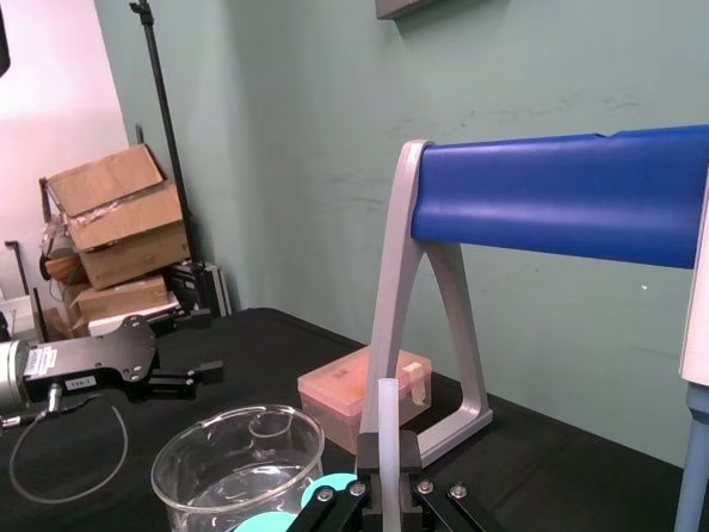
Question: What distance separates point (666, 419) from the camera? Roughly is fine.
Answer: 62 cm.

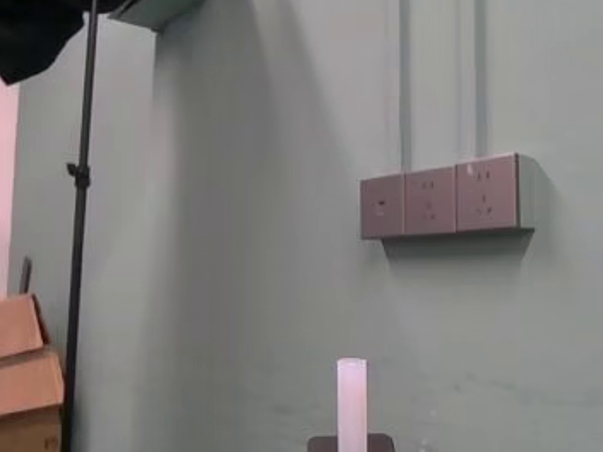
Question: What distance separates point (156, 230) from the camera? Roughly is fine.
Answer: 157 cm.

